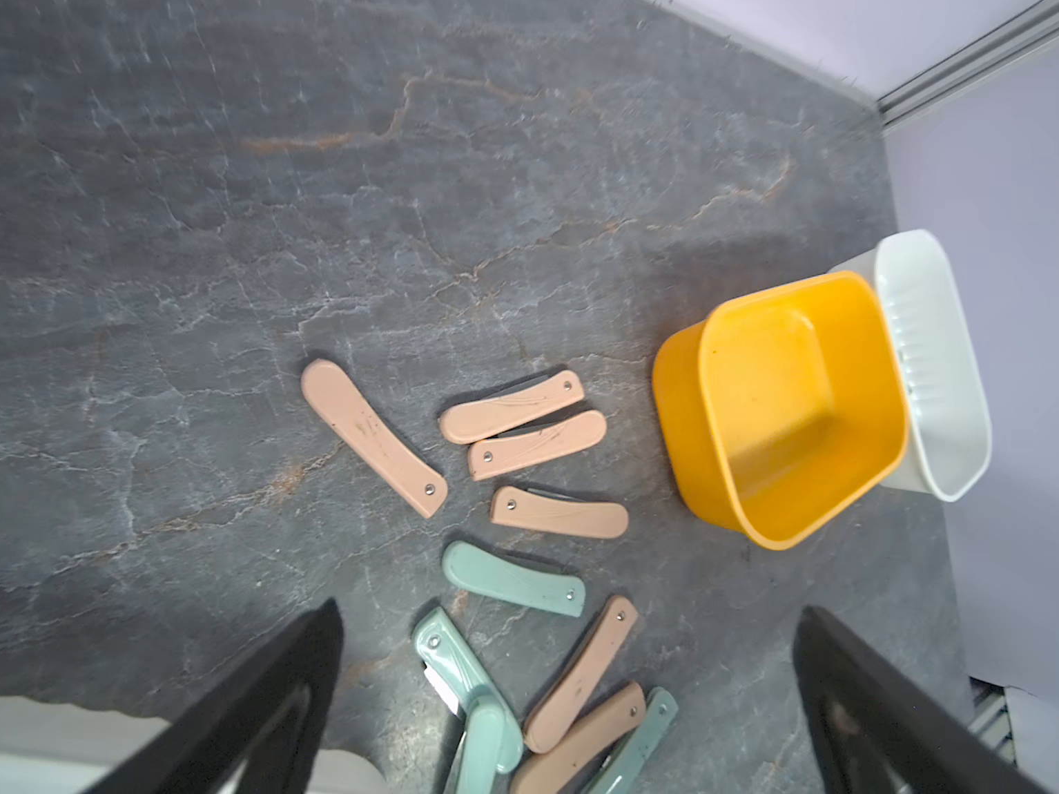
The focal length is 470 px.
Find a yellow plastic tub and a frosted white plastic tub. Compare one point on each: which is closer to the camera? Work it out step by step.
Yellow plastic tub: at (779, 395), depth ≈ 43.4 cm
Frosted white plastic tub: at (904, 268), depth ≈ 49.1 cm
Depths: 43.4 < 49.1
Answer: yellow plastic tub
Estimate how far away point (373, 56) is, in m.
0.289
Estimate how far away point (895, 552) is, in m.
0.498
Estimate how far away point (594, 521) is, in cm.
31.0
